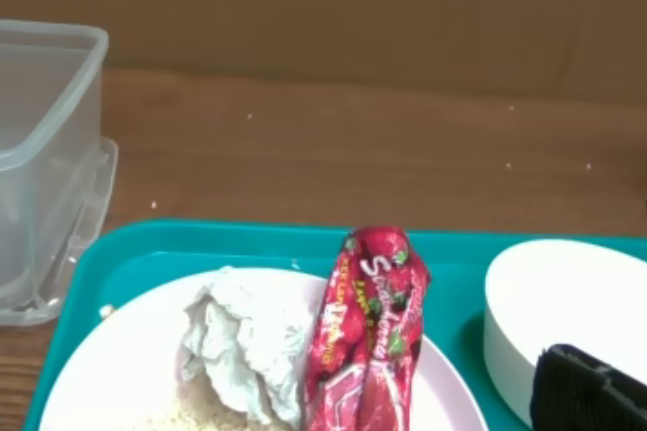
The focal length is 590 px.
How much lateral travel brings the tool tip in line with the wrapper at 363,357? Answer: 46 mm right or so.
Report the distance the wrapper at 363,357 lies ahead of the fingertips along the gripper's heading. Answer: 117 mm from the fingertips.
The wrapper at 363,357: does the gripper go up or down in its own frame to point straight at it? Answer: It's down.
